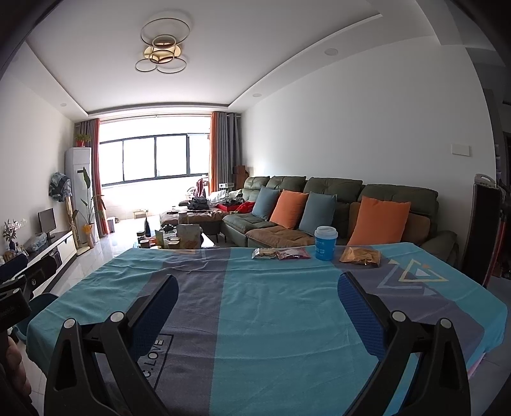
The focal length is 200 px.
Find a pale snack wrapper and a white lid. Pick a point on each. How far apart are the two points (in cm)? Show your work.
Pale snack wrapper: pixel (264, 253), depth ≈ 50.9 cm
White lid: pixel (326, 232), depth ≈ 46.7 cm
Offset in the image plane ≈ 16.3 cm
Depth offset = 50.9 − 46.7 = 4.2 cm
Straight-line distance = √(offset in the image plane² + depth offset²) = √(16.3² + 4.2²) = 16.8 cm
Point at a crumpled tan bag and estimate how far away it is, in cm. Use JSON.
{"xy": [361, 257], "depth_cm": 44.6}
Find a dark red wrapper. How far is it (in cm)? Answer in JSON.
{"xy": [292, 254], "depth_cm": 50.6}
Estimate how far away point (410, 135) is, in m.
1.148
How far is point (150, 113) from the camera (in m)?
3.140
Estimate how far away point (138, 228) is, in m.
3.623
